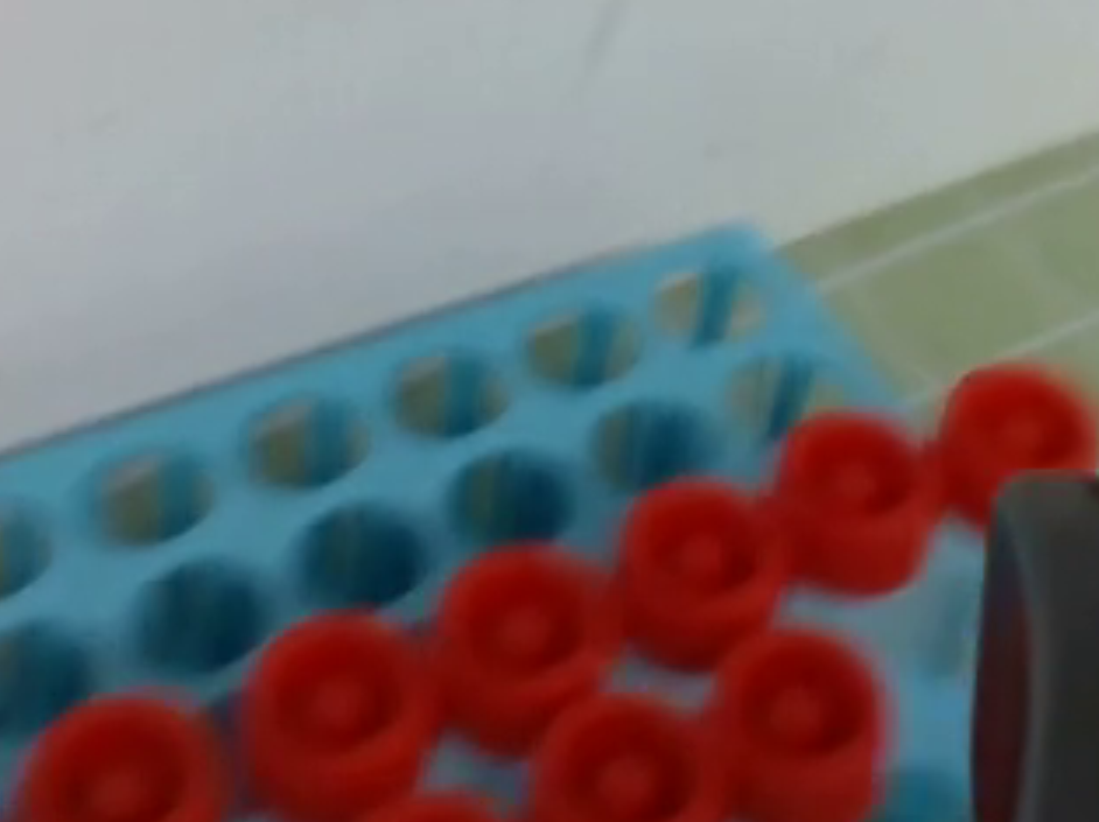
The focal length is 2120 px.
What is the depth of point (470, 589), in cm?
31.1
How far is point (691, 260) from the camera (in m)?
0.45
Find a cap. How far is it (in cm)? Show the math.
Position in the image: (526, 645)
Edge pixels: (444, 713), (590, 567)
Size in the image = √((590 - 444)² + (713 - 567)²) = 206 px
Real size ≈ 3.0 cm
Depth = focal length × real size / size in the image = 2120 × 3.0 / 206 = 30.9 cm
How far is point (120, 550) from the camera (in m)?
0.37
